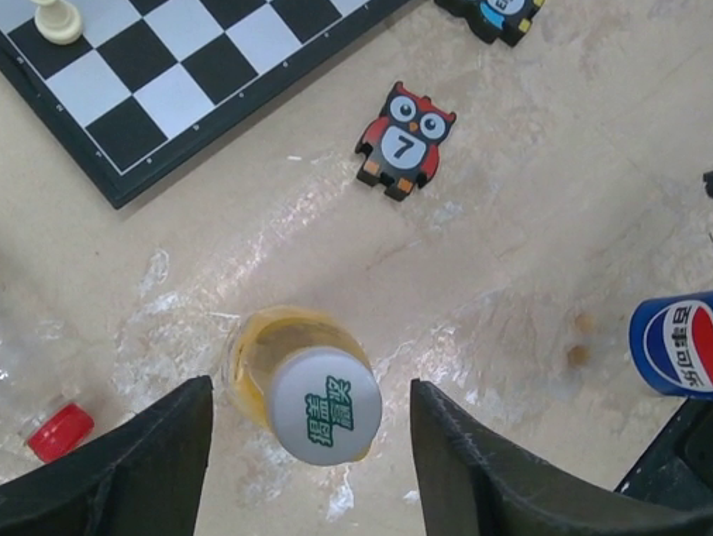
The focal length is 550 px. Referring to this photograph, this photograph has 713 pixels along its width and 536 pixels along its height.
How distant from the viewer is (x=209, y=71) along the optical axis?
1.134 ft

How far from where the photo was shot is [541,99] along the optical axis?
0.419 meters

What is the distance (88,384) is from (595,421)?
34.2cm

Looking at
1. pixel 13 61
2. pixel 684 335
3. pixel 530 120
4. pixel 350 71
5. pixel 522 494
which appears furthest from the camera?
pixel 530 120

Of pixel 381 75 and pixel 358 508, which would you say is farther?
pixel 381 75

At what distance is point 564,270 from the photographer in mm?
403

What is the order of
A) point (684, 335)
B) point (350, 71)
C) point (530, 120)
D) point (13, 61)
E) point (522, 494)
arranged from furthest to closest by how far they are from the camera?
point (530, 120) → point (350, 71) → point (13, 61) → point (684, 335) → point (522, 494)

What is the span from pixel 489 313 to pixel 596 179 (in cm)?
13.6

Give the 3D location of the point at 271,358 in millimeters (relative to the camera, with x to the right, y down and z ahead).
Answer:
(-25, 27, 160)

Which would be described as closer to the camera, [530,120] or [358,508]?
[358,508]

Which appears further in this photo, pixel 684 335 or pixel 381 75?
pixel 381 75

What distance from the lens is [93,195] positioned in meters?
0.339

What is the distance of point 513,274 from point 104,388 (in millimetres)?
281

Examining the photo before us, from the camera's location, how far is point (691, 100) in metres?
0.449

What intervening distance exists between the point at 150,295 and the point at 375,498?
0.194 m

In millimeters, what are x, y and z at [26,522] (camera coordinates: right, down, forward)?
(-37, 28, 58)

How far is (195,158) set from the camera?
1.169 ft

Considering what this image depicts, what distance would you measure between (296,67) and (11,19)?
170 mm

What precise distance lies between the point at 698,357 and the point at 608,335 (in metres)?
0.118

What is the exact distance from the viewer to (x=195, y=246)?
34.8cm

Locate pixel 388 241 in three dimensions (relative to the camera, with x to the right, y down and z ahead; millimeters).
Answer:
(21, -17, 376)

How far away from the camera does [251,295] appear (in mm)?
351

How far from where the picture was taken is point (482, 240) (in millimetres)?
392
